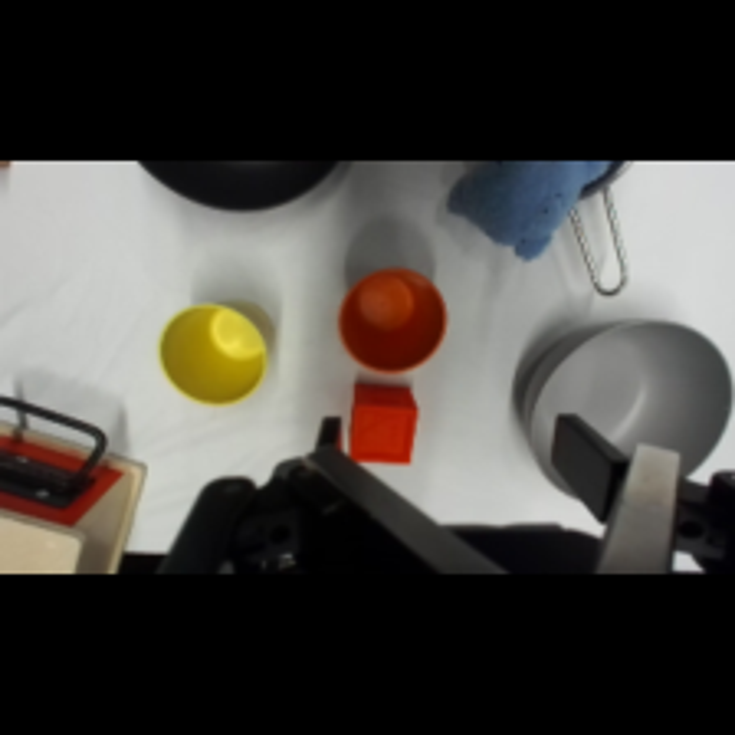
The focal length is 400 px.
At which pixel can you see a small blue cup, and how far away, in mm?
can't see any small blue cup

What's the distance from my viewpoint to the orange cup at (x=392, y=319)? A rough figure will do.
approx. 368 millimetres

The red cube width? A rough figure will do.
approx. 58 millimetres

